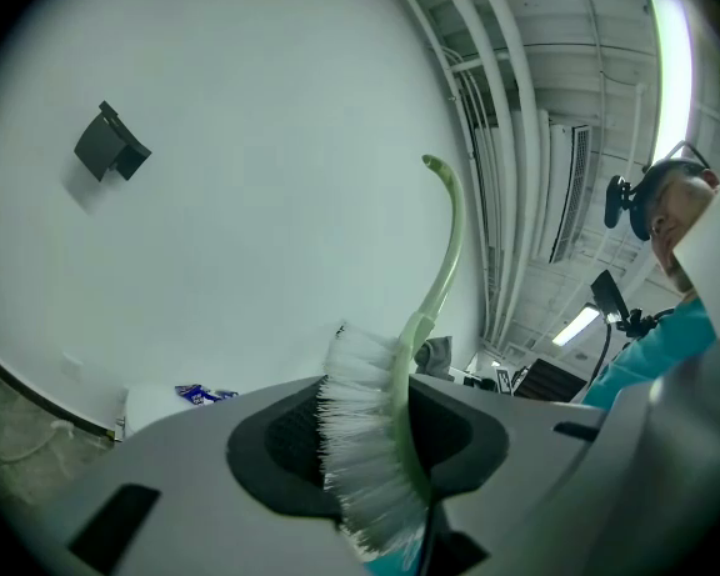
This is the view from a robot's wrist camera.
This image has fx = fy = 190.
(1) The spot at [364, 315]: how much farther than the spot at [215, 374]?
Solution: 441 mm
(2) am i right that the spot at [310, 149] is further from camera than the spot at [360, 250]
Reply YES or NO.
Solution: NO
(3) dist the spot at [215, 374] to the spot at [364, 315]?
Solution: 746 mm
